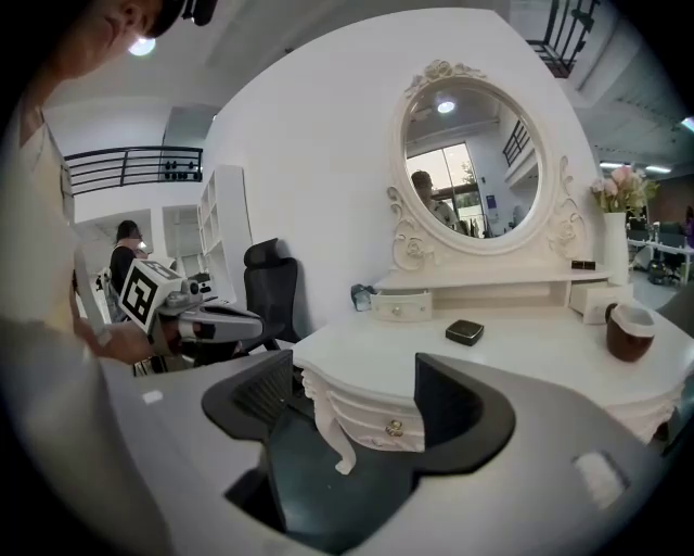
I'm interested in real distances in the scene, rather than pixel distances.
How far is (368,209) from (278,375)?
0.674 m

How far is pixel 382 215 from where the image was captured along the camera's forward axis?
0.625 metres

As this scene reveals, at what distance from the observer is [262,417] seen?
0.055 m

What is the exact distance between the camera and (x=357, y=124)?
1.849 ft

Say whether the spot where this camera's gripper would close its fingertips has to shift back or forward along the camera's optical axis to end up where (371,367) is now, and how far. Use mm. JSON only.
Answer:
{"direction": "forward", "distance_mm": 181}

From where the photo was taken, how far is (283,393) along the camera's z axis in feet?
0.236

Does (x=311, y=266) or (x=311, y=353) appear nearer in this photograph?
(x=311, y=353)

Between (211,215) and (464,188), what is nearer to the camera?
(464,188)

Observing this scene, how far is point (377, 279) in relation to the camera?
695 mm

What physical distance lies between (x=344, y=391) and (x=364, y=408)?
5.1cm

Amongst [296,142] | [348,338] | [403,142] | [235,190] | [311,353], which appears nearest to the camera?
[311,353]

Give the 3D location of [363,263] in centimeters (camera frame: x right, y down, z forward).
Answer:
(6.1, -4.9, 71.9)

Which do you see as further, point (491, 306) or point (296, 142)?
point (296, 142)

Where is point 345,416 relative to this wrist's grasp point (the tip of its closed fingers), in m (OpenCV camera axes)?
(-0.003, 0.261, 0.187)

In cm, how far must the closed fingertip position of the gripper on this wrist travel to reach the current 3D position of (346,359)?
25.2

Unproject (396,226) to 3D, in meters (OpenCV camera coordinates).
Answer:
(0.166, -0.172, 0.560)

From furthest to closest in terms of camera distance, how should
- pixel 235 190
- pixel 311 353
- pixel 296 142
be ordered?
pixel 235 190 > pixel 296 142 > pixel 311 353

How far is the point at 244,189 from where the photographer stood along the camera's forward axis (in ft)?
3.901

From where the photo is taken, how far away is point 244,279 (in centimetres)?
108.7

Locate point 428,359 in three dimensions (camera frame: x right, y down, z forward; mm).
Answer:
(41, 44, 74)

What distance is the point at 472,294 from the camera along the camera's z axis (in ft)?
1.396

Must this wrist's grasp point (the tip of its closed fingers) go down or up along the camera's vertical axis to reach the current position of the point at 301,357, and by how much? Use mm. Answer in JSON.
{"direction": "down", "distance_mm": 144}

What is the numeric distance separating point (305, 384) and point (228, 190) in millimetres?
1491

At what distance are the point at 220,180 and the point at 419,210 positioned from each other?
1484 mm

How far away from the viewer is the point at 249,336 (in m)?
0.180

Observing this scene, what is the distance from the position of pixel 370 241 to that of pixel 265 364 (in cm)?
65.3

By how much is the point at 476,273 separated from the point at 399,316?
27.9 cm
